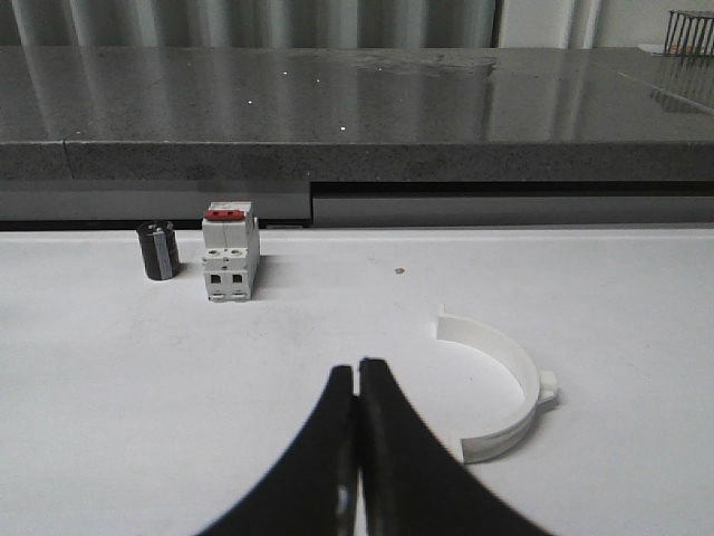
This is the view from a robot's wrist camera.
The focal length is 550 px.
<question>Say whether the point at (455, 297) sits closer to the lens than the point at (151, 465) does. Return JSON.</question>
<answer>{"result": false}</answer>
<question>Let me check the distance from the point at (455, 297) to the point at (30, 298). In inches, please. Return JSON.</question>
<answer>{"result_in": 14.2}</answer>
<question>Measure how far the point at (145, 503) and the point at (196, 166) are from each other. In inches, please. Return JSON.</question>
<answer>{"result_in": 12.9}</answer>
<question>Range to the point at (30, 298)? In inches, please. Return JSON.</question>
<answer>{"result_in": 18.4}</answer>
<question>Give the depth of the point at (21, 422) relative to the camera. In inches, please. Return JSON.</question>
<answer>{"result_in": 13.6}</answer>
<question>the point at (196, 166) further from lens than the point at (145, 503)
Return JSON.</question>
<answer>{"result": true}</answer>
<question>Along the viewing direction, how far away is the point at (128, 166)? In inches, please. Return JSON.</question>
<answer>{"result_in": 21.2}</answer>
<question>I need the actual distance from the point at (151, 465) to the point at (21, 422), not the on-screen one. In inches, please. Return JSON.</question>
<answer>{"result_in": 3.8}</answer>
